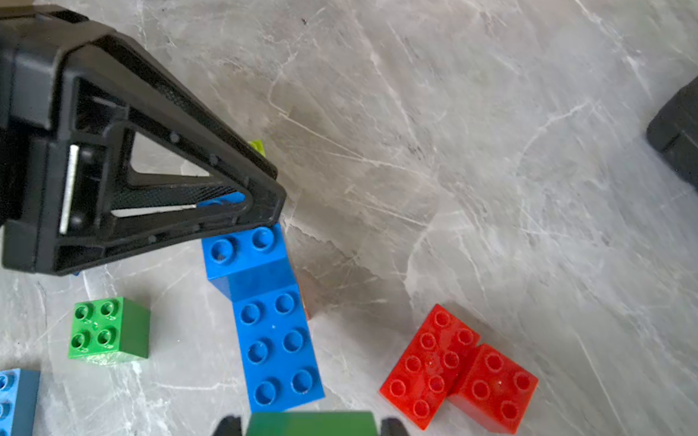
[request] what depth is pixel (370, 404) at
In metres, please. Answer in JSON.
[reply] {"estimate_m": 0.256}
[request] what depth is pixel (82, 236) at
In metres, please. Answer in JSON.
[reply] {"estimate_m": 0.120}
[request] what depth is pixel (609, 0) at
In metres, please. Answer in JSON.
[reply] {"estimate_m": 0.398}
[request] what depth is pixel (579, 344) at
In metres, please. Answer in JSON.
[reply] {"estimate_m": 0.274}
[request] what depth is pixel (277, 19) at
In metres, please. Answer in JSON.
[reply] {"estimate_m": 0.389}
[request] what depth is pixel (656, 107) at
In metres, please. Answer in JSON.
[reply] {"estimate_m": 0.349}
